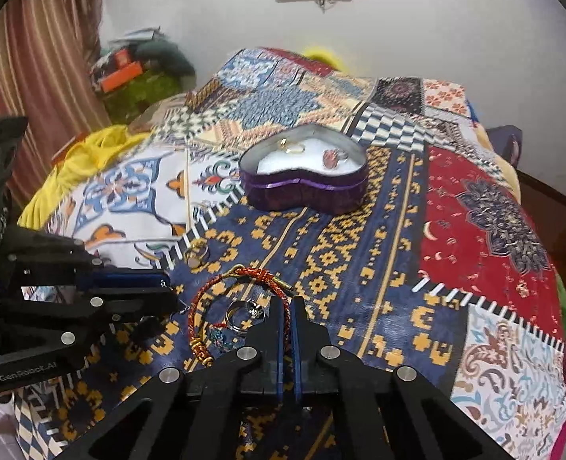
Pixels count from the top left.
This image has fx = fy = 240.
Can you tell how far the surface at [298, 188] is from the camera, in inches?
7 inches.
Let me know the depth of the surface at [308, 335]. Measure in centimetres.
9 centimetres.
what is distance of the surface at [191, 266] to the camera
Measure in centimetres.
15 centimetres.
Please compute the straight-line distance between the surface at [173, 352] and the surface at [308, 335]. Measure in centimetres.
8 centimetres.
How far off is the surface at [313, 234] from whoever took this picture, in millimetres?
160 millimetres.
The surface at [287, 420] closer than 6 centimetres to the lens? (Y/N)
N.
